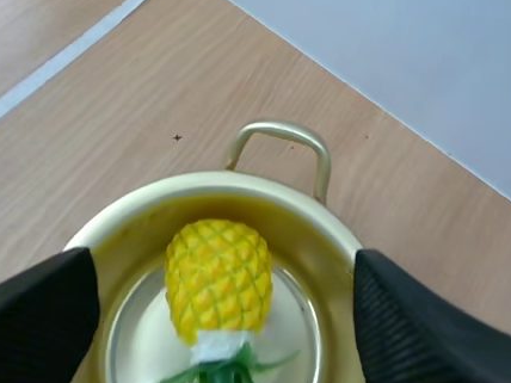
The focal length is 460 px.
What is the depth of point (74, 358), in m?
0.10
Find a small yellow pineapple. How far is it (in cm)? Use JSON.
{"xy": [217, 258], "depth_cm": 22.9}
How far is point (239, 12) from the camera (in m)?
0.37
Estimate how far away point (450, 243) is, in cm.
30.9
